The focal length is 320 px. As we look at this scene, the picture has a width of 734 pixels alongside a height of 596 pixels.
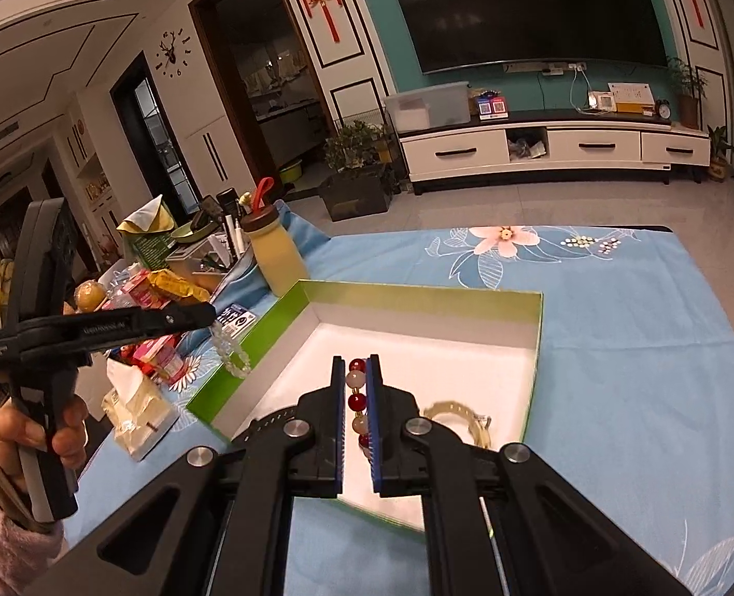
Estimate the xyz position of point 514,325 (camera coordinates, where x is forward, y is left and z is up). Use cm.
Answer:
(27.7, -13.8, -2.7)

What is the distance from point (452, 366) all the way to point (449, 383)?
0.021 m

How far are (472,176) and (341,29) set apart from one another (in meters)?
1.289

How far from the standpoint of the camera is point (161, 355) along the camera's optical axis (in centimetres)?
38.2

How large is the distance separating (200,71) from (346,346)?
2873mm

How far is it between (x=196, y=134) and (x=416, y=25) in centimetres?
214.8

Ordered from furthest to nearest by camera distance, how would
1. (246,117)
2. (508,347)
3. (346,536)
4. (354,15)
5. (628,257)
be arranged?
(246,117) → (354,15) → (628,257) → (508,347) → (346,536)

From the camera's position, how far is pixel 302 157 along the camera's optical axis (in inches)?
133.33

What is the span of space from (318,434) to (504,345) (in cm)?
26.5

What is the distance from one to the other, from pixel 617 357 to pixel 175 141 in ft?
11.502

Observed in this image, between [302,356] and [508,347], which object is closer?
[508,347]

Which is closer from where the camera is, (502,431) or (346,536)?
(346,536)

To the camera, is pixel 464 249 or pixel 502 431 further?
pixel 464 249

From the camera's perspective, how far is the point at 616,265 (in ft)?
1.076

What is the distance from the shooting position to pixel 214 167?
2.579 metres

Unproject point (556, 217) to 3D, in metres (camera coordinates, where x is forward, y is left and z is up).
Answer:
(1.280, -0.900, 0.370)

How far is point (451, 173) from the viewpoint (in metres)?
1.691

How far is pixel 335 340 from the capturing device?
1.265 feet

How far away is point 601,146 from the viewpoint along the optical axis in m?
1.237

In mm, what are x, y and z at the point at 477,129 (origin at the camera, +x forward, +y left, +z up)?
(1461, -599, 891)

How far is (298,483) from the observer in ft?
0.216

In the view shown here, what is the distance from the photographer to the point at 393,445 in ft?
0.253

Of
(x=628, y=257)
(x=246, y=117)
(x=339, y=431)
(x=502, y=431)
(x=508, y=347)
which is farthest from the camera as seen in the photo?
(x=246, y=117)
